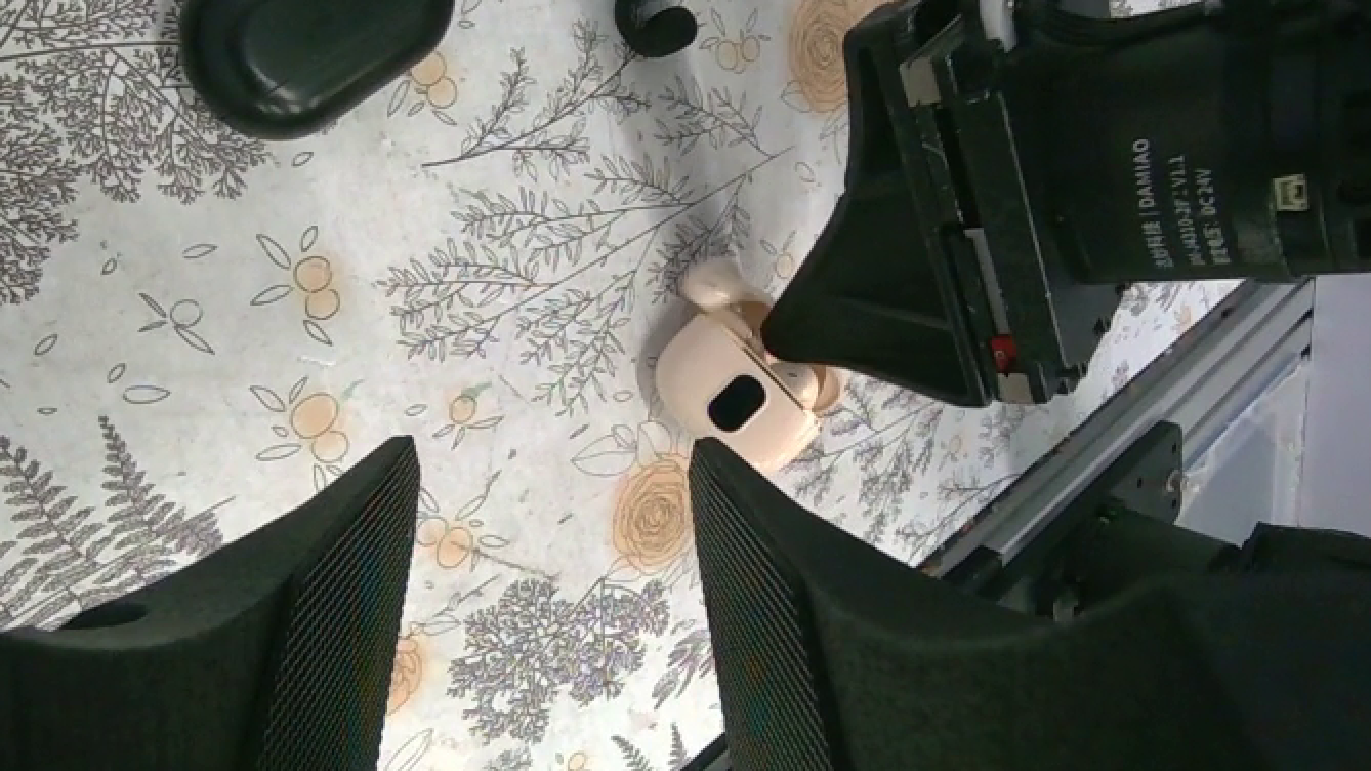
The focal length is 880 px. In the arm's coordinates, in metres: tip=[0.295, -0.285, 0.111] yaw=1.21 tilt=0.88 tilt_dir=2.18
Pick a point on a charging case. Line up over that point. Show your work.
Charging case: at (314, 15)
Where the gripper would land: (346, 351)
Gap right in the picture ≈ -0.014 m
Gap up in the picture ≈ 0.079 m
Picture right, in the arm's axes = (cos(yaw), sin(yaw)) = (cos(1.21), sin(1.21)) = (0.353, 0.936)
Picture up, in the arm's axes = (-sin(yaw), cos(yaw)) = (-0.936, 0.353)
Move = gap right * picture right + gap up * picture up = -0.014 * (0.353, 0.936) + 0.079 * (-0.936, 0.353) = (-0.079, 0.015) m
New position = tip + move = (0.295, -0.285) + (-0.079, 0.015) = (0.216, -0.270) m
Distance to move = sqrt((-0.079)^2 + 0.015^2) = 0.080 m
Lined up before moving (within 0.02 m)? 0.080 >= 0.02, so no
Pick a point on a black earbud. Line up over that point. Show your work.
Black earbud: at (658, 35)
Where the gripper would land: (346, 351)
Gap right in the picture ≈ 0.094 m
Gap up in the picture ≈ 0.086 m
Picture right, in the arm's axes = (cos(yaw), sin(yaw)) = (cos(1.21), sin(1.21)) = (0.353, 0.936)
Picture up, in the arm's axes = (-sin(yaw), cos(yaw)) = (-0.936, 0.353)
Move = gap right * picture right + gap up * picture up = 0.094 * (0.353, 0.936) + 0.086 * (-0.936, 0.353) = (-0.047, 0.118) m
New position = tip + move = (0.295, -0.285) + (-0.047, 0.118) = (0.248, -0.167) m
Distance to move = sqrt((-0.047)^2 + 0.118^2) = 0.127 m
Lined up before moving (within 0.02 m)? 0.127 >= 0.02, so no
